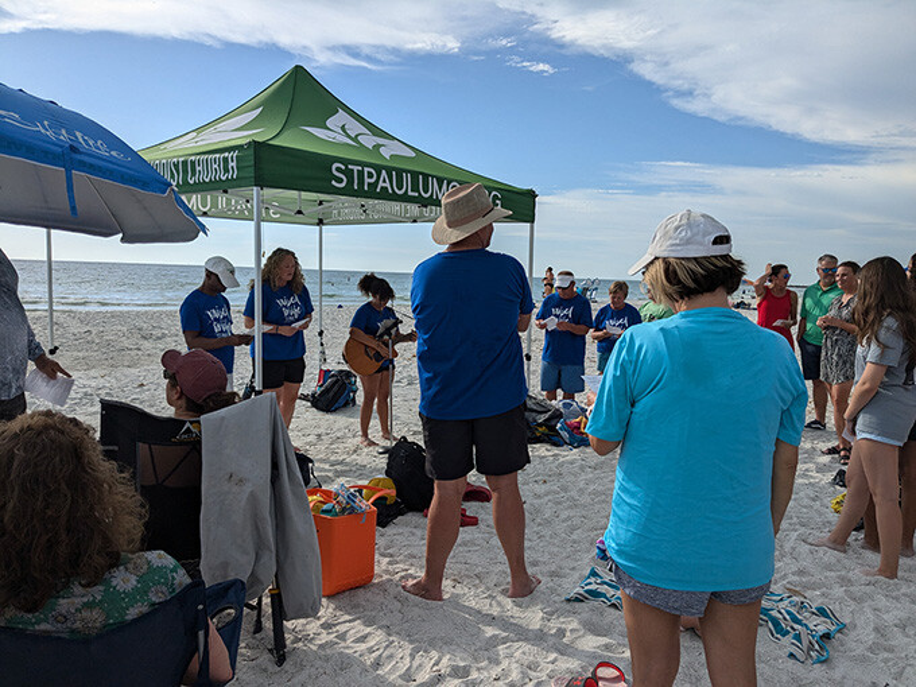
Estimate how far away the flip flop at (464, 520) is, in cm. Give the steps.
Opposite edges: (423, 517), (478, 517)
Actual span: about 35.3 cm
Span in pixels = 478 - 423 = 55 px
Focal length: about 610 px
Distance from the camera = focal length * actual span / span in pixels = 610 * 35.3 / 55 = 391.5 cm
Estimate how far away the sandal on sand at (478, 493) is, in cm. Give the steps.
Opposite edges: (462, 495), (491, 495)
Actual span: about 20.9 cm
Span in pixels = 491 - 462 = 29 px
Distance from the camera = focal length * actual span / span in pixels = 610 * 20.9 / 29 = 439.6 cm
